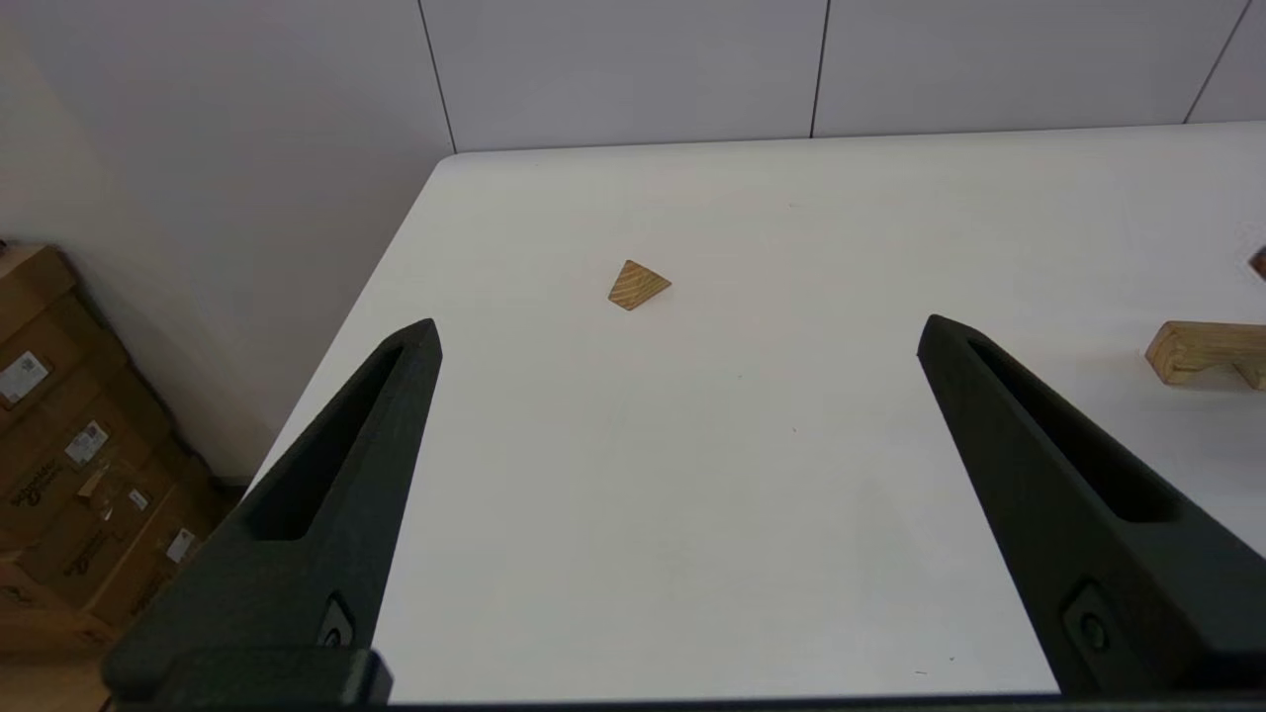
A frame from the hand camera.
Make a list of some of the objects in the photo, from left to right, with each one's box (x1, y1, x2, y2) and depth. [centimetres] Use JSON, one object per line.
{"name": "brown cardboard box", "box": [0, 245, 75, 342], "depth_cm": 83.6}
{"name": "brown cardboard box", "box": [0, 369, 170, 548], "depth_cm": 98.0}
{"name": "brown cardboard box", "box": [0, 294, 106, 432], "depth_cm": 85.4}
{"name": "brown cardboard box", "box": [0, 457, 171, 611], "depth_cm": 91.6}
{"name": "brown cardboard box", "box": [0, 610, 121, 654], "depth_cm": 93.8}
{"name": "brown cardboard box", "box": [85, 487, 214, 630], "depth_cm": 108.7}
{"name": "wooden block", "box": [608, 260, 672, 311], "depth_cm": 50.3}
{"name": "wooden block", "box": [1146, 321, 1266, 390], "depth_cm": 39.0}

